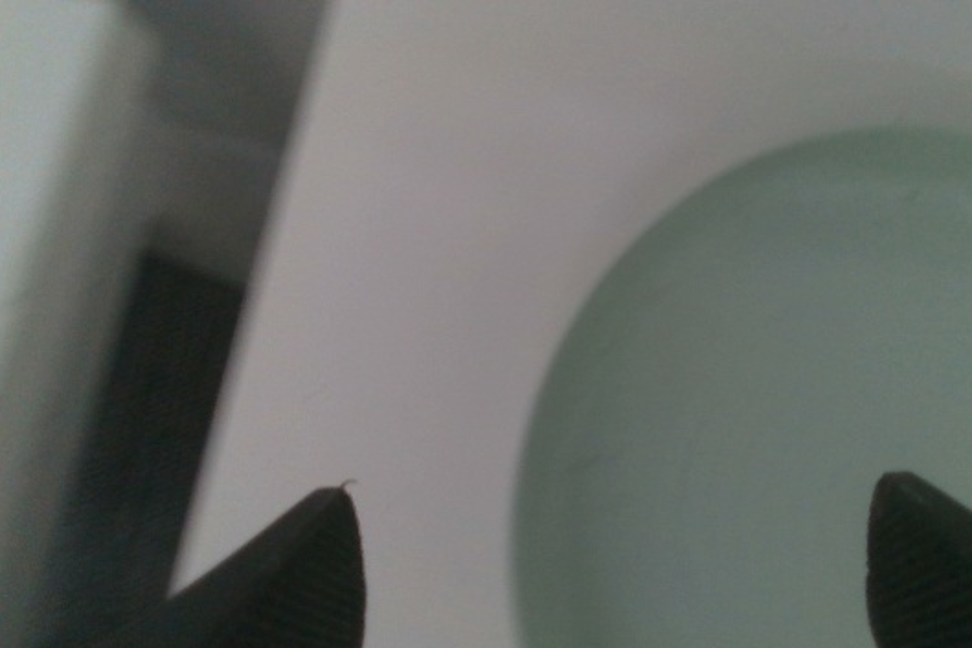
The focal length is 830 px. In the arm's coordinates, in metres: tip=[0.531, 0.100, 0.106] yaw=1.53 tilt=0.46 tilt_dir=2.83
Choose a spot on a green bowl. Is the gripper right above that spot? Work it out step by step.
Green bowl: pixel (825, 369)
Going straight down, the gripper lands at: (557, 483)
Gap right in the picture ~ 0.071 m
Gap up in the picture ~ 0.026 m
Picture right, in the arm's axes = (cos(yaw), sin(yaw)) = (cos(1.53), sin(1.53)) = (0.041, 0.999)
Picture up, in the arm's axes = (-sin(yaw), cos(yaw)) = (-0.999, 0.041)
Move = gap right * picture right + gap up * picture up = 0.071 * (0.041, 0.999) + 0.026 * (-0.999, 0.041) = (-0.023, 0.072) m
Target = tip + move = (0.531, 0.100) + (-0.023, 0.072) = (0.508, 0.172) m
Distance to move = sqrt((-0.023)**2 + 0.072**2) = 0.076 m
Lined up (within 0.02 m)? 0.076 >= 0.02, so no
